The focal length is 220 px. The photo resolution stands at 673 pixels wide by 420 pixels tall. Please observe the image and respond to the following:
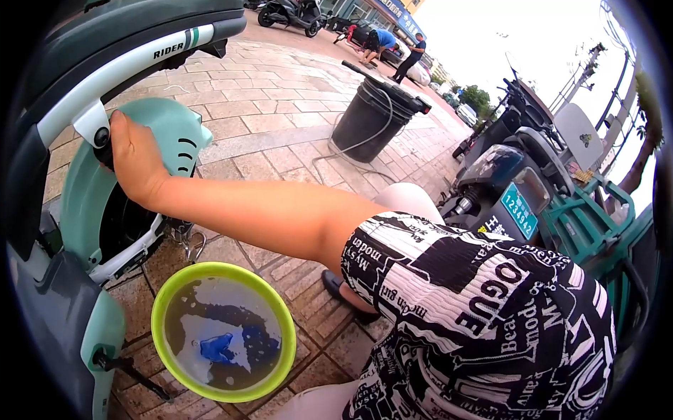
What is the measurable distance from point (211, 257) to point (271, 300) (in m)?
0.240

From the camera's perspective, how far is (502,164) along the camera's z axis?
2.072ft

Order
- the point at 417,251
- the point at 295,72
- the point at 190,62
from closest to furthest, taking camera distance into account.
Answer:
the point at 417,251
the point at 190,62
the point at 295,72

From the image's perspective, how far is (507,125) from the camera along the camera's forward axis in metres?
1.180

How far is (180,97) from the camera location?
85.3cm

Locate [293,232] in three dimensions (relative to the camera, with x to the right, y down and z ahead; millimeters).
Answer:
(-43, 23, 213)

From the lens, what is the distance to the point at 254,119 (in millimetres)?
1049

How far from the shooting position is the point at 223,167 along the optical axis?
0.770 m

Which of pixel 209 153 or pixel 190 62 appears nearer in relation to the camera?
pixel 209 153

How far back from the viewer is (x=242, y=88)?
1177 millimetres

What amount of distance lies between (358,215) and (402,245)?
73 mm

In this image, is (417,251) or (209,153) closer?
(417,251)

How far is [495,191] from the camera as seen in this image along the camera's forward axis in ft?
2.045

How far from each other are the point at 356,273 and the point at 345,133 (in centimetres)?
117.4

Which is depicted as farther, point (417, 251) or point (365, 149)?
point (365, 149)

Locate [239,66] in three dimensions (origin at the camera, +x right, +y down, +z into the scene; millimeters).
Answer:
(-797, -1161, 1375)

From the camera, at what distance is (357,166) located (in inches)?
48.83

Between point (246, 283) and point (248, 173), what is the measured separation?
19.29 inches

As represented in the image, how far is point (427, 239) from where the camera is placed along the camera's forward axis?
14.4cm

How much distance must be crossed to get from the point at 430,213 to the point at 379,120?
0.789 metres

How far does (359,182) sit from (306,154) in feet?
1.049

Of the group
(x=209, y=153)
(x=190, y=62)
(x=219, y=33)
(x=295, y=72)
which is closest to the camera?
(x=219, y=33)

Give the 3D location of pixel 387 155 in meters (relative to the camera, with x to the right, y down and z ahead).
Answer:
(0.383, -0.406, 1.582)
